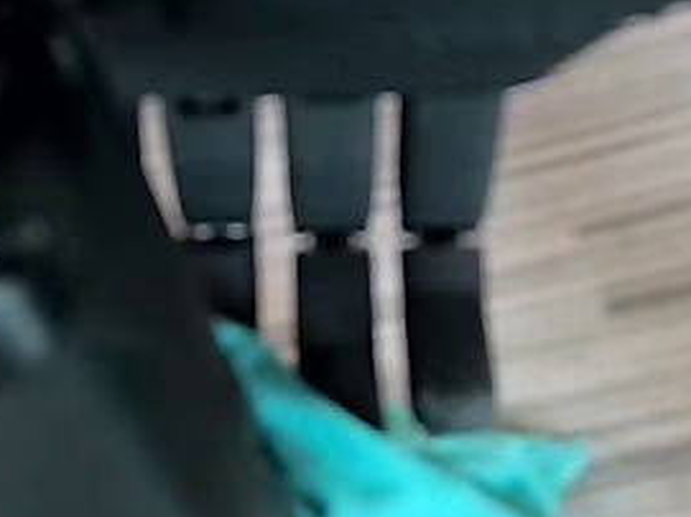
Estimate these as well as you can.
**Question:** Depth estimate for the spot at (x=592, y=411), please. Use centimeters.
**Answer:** 58.8 centimeters

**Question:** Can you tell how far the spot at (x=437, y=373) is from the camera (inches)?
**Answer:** 5.2 inches

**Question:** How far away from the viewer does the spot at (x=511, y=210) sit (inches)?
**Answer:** 25.5 inches

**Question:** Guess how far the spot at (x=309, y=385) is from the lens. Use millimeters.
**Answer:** 134 millimeters

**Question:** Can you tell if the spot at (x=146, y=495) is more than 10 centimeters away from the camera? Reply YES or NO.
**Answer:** NO

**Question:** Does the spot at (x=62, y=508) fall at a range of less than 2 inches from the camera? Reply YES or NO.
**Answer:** NO

